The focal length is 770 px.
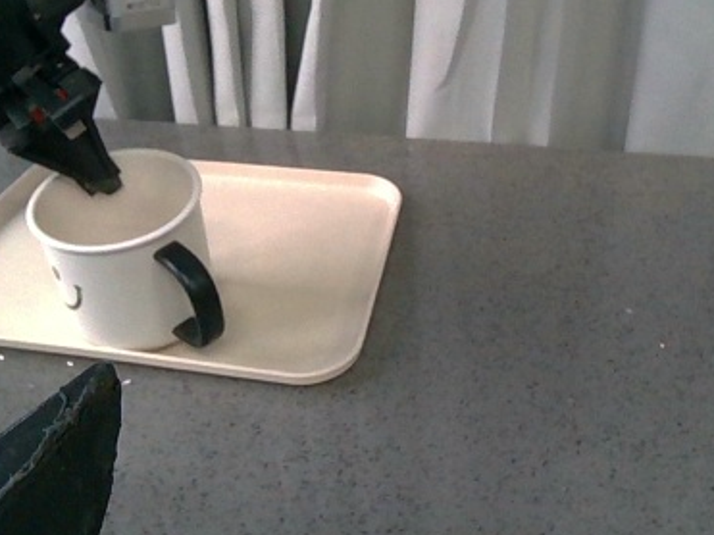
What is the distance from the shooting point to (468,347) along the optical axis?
18.17 inches

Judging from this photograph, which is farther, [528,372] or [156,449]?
[528,372]

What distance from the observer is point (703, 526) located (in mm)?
358

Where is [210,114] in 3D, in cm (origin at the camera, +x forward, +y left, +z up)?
(72.0, 13.8, 14.5)

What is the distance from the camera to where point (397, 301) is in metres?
0.499

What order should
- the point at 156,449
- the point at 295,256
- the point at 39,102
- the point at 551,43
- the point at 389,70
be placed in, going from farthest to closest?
the point at 389,70, the point at 551,43, the point at 295,256, the point at 156,449, the point at 39,102

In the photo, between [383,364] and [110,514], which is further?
[383,364]

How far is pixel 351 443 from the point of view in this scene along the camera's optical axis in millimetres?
405

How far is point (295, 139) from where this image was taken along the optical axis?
690mm

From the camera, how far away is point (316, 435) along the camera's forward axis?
409 millimetres

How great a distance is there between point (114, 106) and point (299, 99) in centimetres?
19.0

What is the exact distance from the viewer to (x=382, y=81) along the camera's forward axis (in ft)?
2.255

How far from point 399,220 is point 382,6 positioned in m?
0.199

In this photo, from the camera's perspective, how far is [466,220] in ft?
1.890

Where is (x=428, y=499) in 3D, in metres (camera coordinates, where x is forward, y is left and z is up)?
(0.375, -0.034, -0.111)

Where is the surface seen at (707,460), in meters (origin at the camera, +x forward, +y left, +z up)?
(0.388, -0.177, -0.098)

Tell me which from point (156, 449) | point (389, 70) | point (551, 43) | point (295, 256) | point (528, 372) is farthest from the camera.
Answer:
point (389, 70)

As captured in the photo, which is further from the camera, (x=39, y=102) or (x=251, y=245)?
(x=251, y=245)

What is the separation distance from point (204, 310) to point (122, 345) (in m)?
0.068

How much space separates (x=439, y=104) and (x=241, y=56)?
7.22 inches

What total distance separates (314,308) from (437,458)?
0.138 meters

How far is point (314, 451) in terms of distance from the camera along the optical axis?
40.1 cm

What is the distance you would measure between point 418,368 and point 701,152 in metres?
0.357
